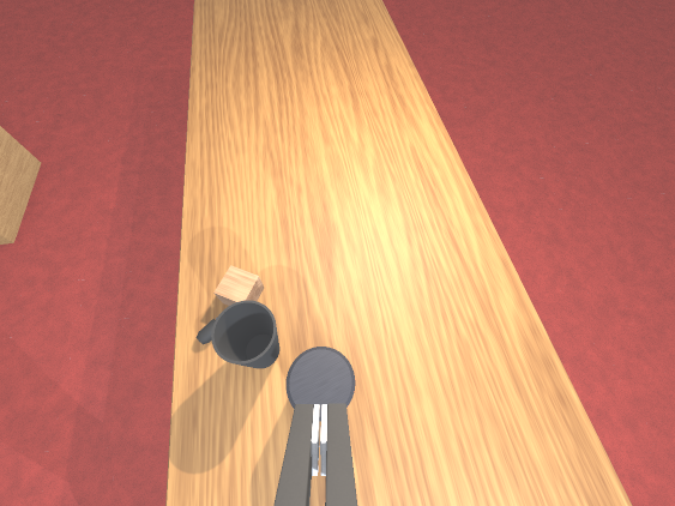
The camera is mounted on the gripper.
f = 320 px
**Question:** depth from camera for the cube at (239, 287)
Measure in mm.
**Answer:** Approximately 455 mm.

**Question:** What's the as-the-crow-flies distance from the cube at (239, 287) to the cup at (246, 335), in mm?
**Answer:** Just about 67 mm.

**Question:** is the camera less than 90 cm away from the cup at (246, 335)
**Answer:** yes

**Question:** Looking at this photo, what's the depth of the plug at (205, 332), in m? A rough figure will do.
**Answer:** The camera is 0.45 m from the plug at (205, 332).

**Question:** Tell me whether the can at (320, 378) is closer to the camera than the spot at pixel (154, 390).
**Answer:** yes

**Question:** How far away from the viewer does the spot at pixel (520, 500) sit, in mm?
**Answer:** It's roughly 387 mm from the lens.

